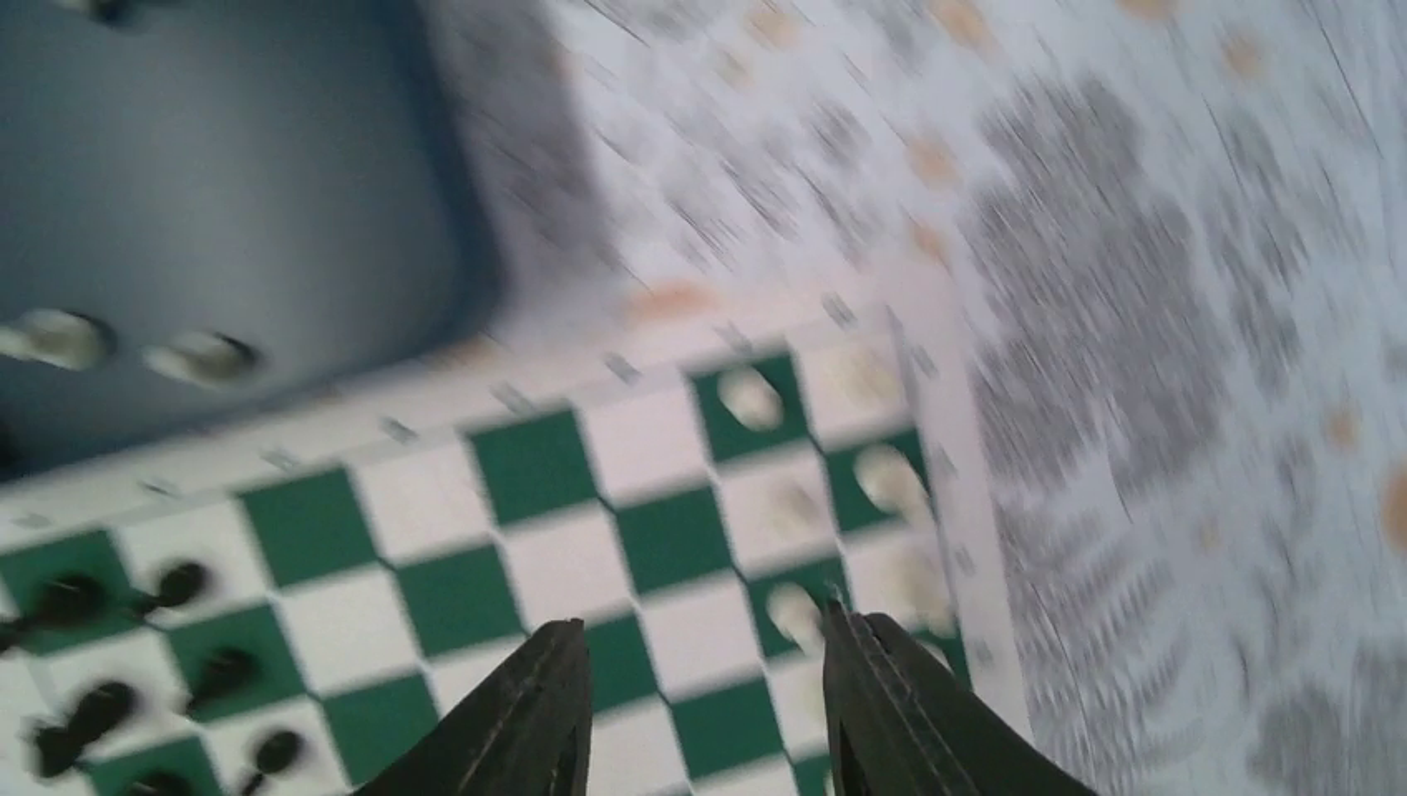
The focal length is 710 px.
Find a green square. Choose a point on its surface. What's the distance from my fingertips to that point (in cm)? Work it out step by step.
Where the fingertips would meet: at (721, 657), depth ≈ 9.5 cm
Green square: at (306, 513), depth ≈ 22.6 cm
Forward = object depth - fingertip depth = 22.6 - 9.5 = 13.1 cm
Right of the fingertips ≈ -13.0 cm
Down from the fingertips ≈ 0.1 cm
Straight-line distance = √(forward² + right² + down²) = √(13.1² + (-13.0)² + 0.1²) = 18.5 cm
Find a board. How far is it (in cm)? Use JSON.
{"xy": [481, 504], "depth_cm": 23.3}
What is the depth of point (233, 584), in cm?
22.6
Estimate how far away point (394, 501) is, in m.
0.229
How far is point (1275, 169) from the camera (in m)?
0.253
